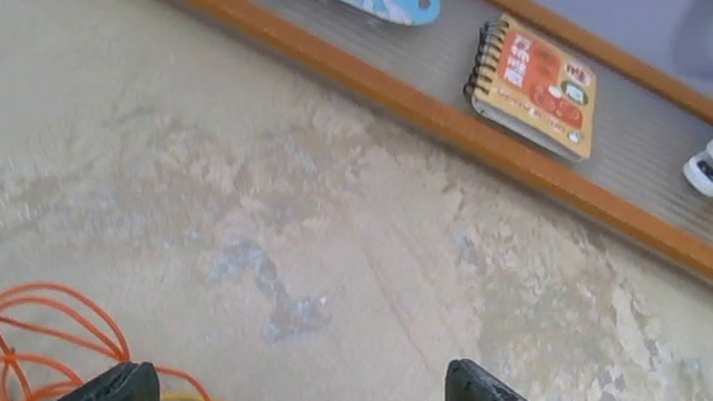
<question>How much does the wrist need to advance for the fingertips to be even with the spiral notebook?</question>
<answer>In the pointing direction, the distance still to close between the jaws and the spiral notebook is 10.9 in.</answer>
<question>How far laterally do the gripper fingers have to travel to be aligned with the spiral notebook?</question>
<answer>The horizontal offset in the image from the tool tip to the spiral notebook is 5.3 in right.</answer>
